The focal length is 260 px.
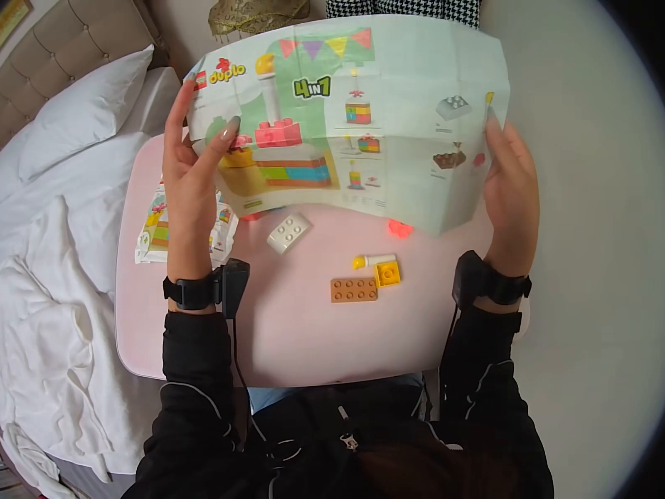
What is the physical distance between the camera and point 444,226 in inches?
9.10

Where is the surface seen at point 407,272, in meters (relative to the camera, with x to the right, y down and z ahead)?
(0.112, 0.034, 0.368)

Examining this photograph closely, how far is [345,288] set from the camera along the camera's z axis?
348 mm

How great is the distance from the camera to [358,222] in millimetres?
380

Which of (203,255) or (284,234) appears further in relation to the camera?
(284,234)

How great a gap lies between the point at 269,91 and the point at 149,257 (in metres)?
0.288

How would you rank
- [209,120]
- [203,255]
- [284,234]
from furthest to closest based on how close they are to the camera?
[284,234]
[203,255]
[209,120]

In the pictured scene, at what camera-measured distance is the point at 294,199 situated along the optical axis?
0.286 metres

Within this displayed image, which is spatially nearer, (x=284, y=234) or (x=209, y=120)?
(x=209, y=120)

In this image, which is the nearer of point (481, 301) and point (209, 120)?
point (209, 120)

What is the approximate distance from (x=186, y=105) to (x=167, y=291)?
188 mm

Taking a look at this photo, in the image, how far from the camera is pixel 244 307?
0.343 meters

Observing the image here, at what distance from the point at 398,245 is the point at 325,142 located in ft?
0.716

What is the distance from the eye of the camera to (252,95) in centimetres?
18.0

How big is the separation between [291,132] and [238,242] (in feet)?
0.704

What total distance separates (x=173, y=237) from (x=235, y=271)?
7.8 centimetres

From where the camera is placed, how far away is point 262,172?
0.249m

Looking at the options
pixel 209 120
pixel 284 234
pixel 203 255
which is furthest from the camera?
pixel 284 234

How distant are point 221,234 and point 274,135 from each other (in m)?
0.184

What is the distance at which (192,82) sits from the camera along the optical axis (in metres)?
0.170

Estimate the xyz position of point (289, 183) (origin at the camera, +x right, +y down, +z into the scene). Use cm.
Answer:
(-4.4, -7.0, 26.1)

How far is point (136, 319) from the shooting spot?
1.075 feet

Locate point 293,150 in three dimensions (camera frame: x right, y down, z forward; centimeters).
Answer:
(-3.3, -8.9, 21.3)
